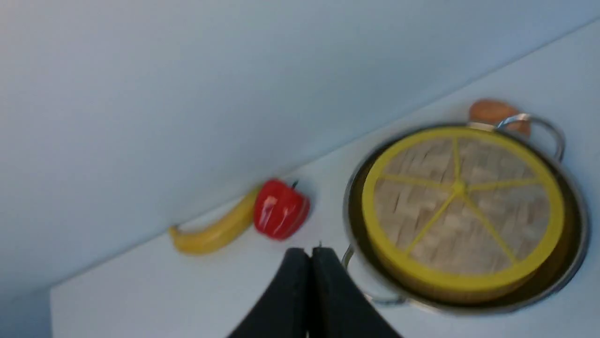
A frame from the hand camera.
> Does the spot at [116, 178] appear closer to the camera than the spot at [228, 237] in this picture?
yes
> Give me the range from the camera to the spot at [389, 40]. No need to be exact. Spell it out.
five hundred forty-one millimetres
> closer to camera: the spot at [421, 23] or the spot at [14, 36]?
the spot at [14, 36]
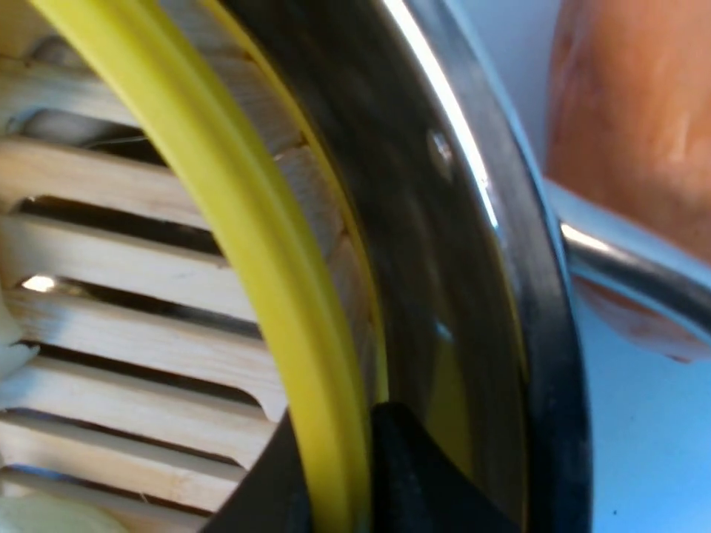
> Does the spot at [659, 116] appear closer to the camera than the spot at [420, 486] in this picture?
no
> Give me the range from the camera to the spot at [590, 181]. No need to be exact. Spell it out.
one hundred sixteen millimetres
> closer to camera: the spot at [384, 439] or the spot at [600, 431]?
the spot at [384, 439]
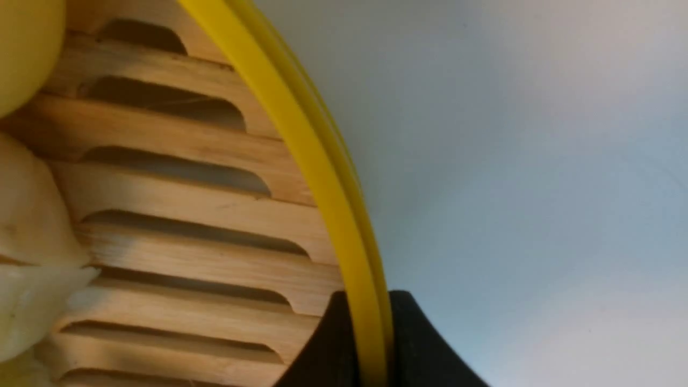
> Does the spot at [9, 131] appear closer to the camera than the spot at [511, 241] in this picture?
yes
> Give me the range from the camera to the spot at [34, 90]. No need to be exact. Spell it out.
ninety-three millimetres
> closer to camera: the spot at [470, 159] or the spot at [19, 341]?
the spot at [19, 341]
